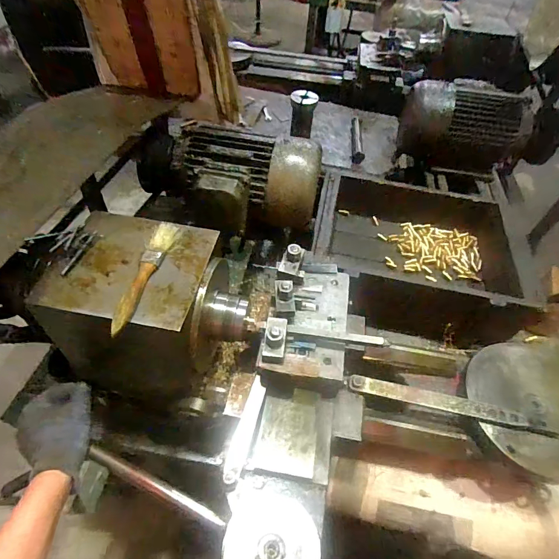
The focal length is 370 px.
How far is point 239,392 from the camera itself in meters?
0.50

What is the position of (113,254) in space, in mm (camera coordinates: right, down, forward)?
(-196, -29, 436)

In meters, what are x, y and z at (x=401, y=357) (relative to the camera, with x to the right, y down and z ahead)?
(0.190, 0.122, 0.577)

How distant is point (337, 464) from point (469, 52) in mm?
1132

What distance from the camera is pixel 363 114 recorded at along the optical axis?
1.05m

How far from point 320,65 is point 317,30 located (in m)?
1.59

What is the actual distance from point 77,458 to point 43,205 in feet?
1.19

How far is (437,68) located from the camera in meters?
1.12

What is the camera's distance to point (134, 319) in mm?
378

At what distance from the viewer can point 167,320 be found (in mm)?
384

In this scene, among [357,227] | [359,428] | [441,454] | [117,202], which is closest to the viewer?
[359,428]

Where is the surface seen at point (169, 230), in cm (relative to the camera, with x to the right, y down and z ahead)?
(-13.6, -6.1, 45.5)

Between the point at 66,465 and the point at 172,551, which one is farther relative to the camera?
the point at 172,551

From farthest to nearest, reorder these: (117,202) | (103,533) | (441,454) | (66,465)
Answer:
(117,202) → (103,533) → (441,454) → (66,465)

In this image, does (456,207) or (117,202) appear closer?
(456,207)

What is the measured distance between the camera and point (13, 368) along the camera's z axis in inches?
54.67

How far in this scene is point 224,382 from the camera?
52.1cm

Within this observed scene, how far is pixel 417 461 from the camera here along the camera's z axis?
571 millimetres

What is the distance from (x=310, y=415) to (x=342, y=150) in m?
0.69

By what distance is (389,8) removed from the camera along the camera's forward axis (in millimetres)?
2179

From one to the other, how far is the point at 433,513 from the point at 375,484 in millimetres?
87

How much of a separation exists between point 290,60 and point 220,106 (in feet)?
1.95

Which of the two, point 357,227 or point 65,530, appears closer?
point 357,227
